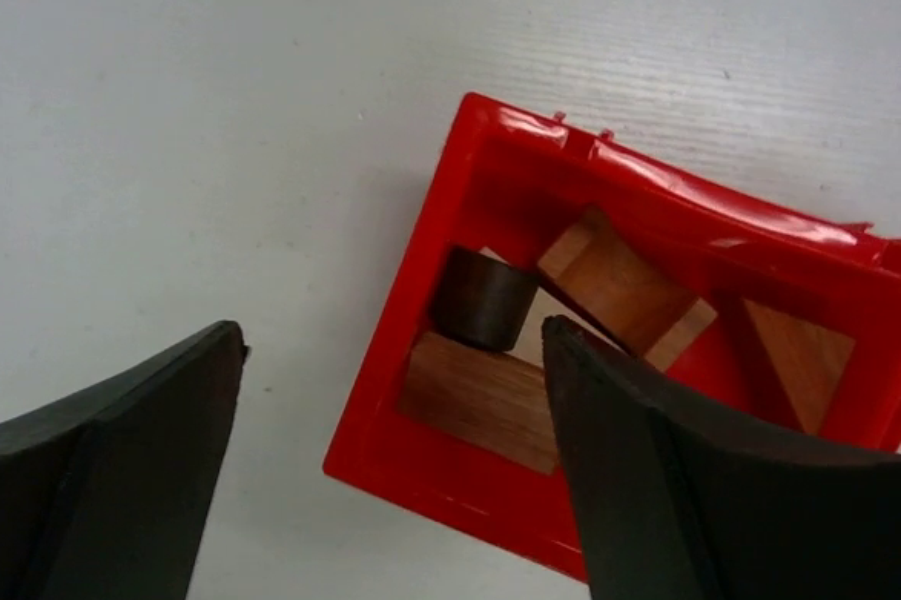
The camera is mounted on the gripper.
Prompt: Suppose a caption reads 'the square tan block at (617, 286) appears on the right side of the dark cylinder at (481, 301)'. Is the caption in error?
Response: No.

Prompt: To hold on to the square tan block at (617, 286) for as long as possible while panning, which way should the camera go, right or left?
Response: Right.

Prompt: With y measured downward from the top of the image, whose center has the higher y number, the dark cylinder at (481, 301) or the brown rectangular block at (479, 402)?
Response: The brown rectangular block.

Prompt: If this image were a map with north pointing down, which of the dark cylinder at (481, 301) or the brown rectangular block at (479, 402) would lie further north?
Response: The brown rectangular block.

